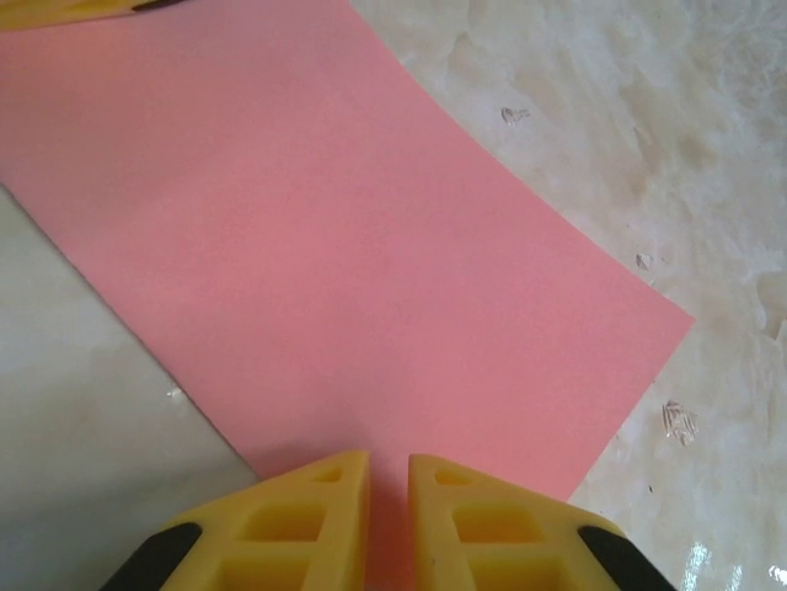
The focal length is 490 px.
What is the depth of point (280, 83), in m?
0.115
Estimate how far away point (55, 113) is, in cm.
8.8
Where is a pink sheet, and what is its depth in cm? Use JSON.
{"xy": [337, 271], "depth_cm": 11.0}
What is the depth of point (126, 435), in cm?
8.1
